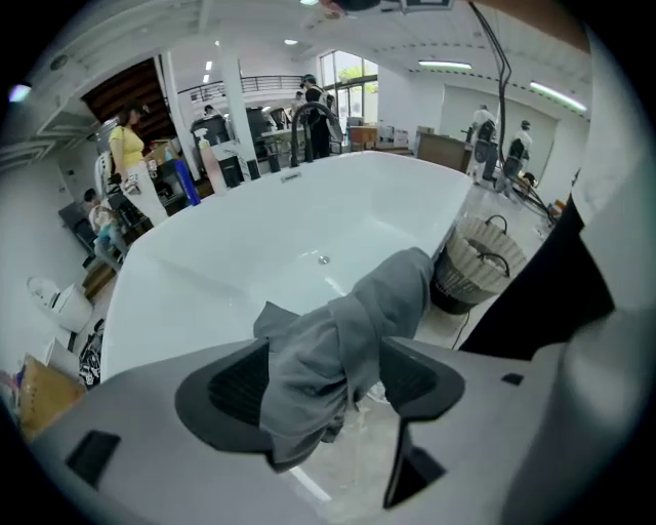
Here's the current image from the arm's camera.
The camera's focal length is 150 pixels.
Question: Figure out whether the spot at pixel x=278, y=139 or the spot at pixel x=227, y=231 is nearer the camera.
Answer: The spot at pixel x=227, y=231.

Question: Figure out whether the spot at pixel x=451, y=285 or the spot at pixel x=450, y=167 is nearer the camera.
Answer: The spot at pixel x=451, y=285.

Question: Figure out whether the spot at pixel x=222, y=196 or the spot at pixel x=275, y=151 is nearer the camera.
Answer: The spot at pixel x=222, y=196.

